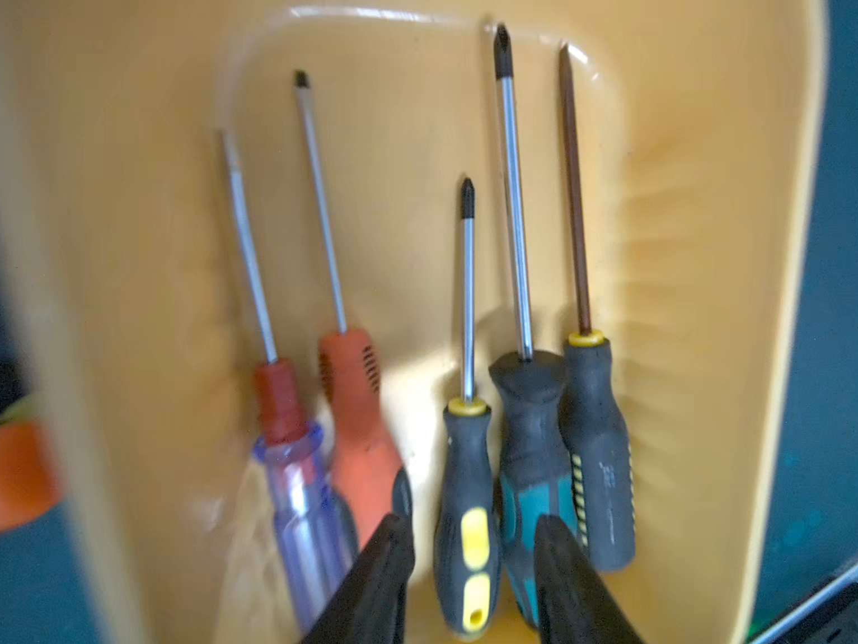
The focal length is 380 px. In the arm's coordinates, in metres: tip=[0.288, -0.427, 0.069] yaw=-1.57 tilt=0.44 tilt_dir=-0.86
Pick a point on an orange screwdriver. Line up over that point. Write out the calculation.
Orange screwdriver: pixel (369, 477)
Going straight down, the gripper lands at: (427, 441)
Gap right in the picture ≈ -0.023 m
Gap up in the picture ≈ -0.003 m
Picture right, in the arm's axes = (cos(yaw), sin(yaw)) = (cos(-1.57), sin(-1.57)) = (0.001, -1.000)
Picture up, in the arm's axes = (-sin(yaw), cos(yaw)) = (1.000, 0.001)
Move = gap right · picture right + gap up · picture up = -0.023 · (0.001, -1.000) + (-0.003) · (1.000, 0.001) = (-0.003, 0.023) m
Goal = tip + move = (0.288, -0.427) + (-0.003, 0.023) = (0.285, -0.404) m
Distance to move = √((-0.003)² + 0.023²) = 0.023 m
Already lined up (within 0.02 m)? 0.023 ≥ 0.02, so no
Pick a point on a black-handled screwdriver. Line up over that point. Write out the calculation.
Black-handled screwdriver: pixel (592, 421)
Going straight down, the gripper lands at: (427, 441)
Gap right in the picture ≈ 0.061 m
Gap up in the picture ≈ 0.006 m
Picture right, in the arm's axes = (cos(yaw), sin(yaw)) = (cos(-1.57), sin(-1.57)) = (0.001, -1.000)
Picture up, in the arm's axes = (-sin(yaw), cos(yaw)) = (1.000, 0.001)
Move = gap right · picture right + gap up · picture up = 0.061 · (0.001, -1.000) + 0.006 · (1.000, 0.001) = (0.006, -0.061) m
Goal = tip + move = (0.288, -0.427) + (0.006, -0.061) = (0.294, -0.488) m
Distance to move = √(0.006² + (-0.061)²) = 0.061 m
Already lined up (within 0.02 m)? 0.061 ≥ 0.02, so no
